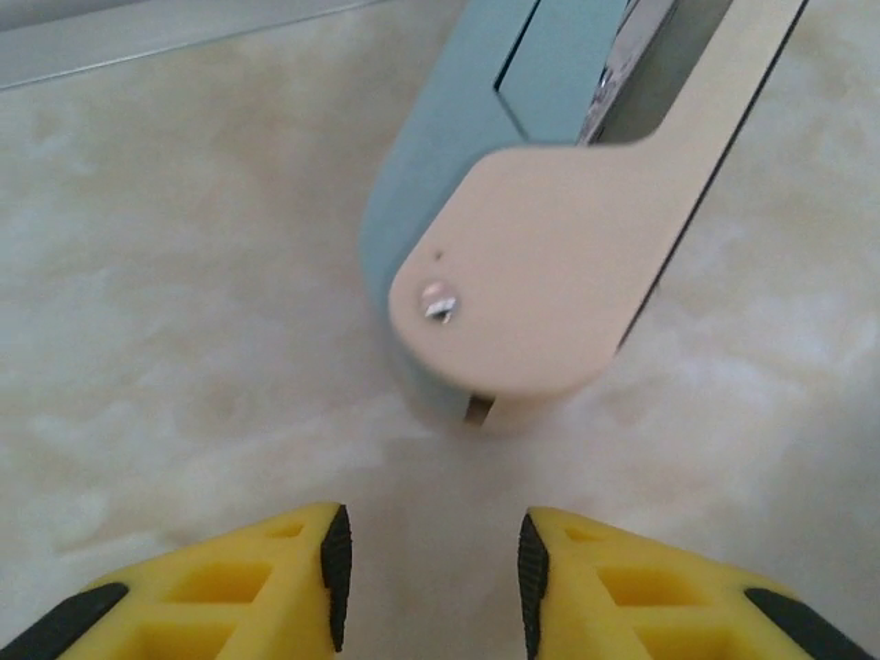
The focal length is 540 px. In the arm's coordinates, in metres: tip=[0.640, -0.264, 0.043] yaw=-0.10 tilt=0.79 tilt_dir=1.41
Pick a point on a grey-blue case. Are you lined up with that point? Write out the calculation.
Grey-blue case: pixel (433, 151)
Where the gripper would land if lowered straight down: (429, 530)
Offset right in the picture ≈ -0.002 m
Offset up in the picture ≈ 0.062 m
Picture right, in the arm's axes = (cos(yaw), sin(yaw)) = (cos(-0.10), sin(-0.10)) = (0.995, -0.100)
Picture up, in the arm's axes = (-sin(yaw), cos(yaw)) = (0.100, 0.995)
Move = offset right × picture right + offset up × picture up = -0.002 × (0.995, -0.100) + 0.062 × (0.100, 0.995) = (0.004, 0.062) m
New position = tip + move = (0.640, -0.264) + (0.004, 0.062) = (0.644, -0.202) m
Length of the move = √(0.004² + 0.062²) = 0.062 m
Lined up (within 0.02 m)? 0.062 ≥ 0.02, so no
